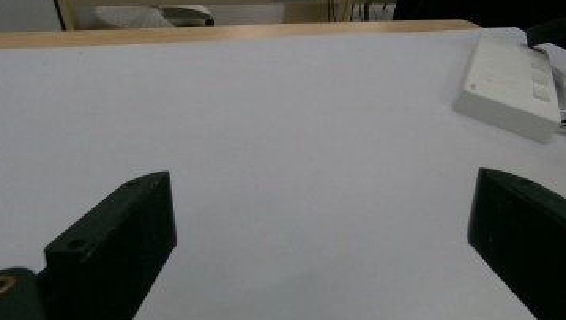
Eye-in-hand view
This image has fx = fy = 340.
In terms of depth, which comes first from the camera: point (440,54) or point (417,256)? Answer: point (417,256)
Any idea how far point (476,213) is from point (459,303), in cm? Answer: about 11 cm
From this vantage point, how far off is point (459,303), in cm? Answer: about 18 cm
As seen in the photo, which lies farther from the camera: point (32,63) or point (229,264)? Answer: point (32,63)
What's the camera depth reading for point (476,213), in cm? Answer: about 10 cm
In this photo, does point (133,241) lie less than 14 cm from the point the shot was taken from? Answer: yes
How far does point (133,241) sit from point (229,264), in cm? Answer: about 11 cm
